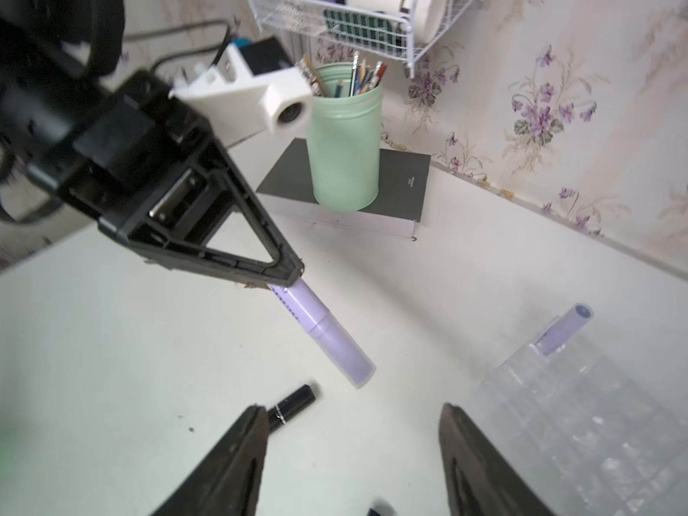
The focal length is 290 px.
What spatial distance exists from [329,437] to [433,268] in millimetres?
249

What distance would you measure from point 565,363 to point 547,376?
1.25 inches

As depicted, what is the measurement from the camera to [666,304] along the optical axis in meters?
0.38

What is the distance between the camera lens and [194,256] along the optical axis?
141mm

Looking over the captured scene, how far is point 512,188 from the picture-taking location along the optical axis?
53.5 centimetres

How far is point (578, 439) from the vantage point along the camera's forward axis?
0.950 ft

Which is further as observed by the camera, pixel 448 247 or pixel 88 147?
pixel 448 247

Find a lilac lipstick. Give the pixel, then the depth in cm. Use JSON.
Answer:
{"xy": [325, 334], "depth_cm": 15.7}

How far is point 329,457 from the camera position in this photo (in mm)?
290

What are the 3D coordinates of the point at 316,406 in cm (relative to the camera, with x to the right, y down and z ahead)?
(-3.0, 15.2, 31.7)

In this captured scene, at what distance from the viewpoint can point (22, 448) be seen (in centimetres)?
30.5

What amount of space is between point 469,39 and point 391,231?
31.3cm

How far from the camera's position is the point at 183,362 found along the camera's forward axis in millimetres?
352

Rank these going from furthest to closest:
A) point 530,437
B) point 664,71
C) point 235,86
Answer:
1. point 664,71
2. point 530,437
3. point 235,86

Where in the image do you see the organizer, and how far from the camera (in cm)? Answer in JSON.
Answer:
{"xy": [594, 416], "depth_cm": 30.2}

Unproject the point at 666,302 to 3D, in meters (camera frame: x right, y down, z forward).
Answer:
(0.434, 0.057, 0.380)

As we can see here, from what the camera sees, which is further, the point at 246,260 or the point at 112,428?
the point at 112,428

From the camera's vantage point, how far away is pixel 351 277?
42.0cm

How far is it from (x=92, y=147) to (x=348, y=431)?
0.982 ft
